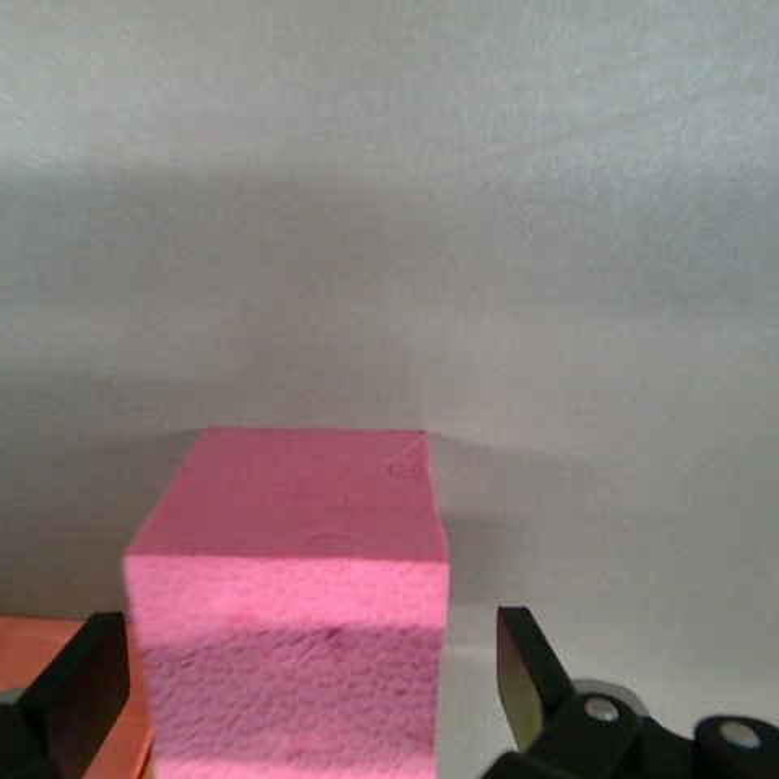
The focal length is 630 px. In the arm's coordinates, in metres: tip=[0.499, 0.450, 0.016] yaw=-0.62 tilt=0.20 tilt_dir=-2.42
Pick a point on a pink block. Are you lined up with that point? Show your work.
Pink block: at (288, 567)
Spot straight below the gripper: (313, 620)
Offset right in the picture ≈ 0.002 m
Offset up in the picture ≈ 0.046 m
Picture right, in the arm's axes = (cos(yaw), sin(yaw)) = (cos(-0.62), sin(-0.62)) = (0.814, -0.581)
Picture up, in the arm's axes = (-sin(yaw), cos(yaw)) = (0.581, 0.814)
Move = offset right · picture right + offset up · picture up = 0.002 · (0.814, -0.581) + 0.046 · (0.581, 0.814) = (0.028, 0.036) m
New position = tip + move = (0.499, 0.450) + (0.028, 0.036) = (0.527, 0.486) m
Distance to move = √(0.028² + 0.036²) = 0.046 m
Lined up (within 0.02 m)? 0.046 ≥ 0.02, so no
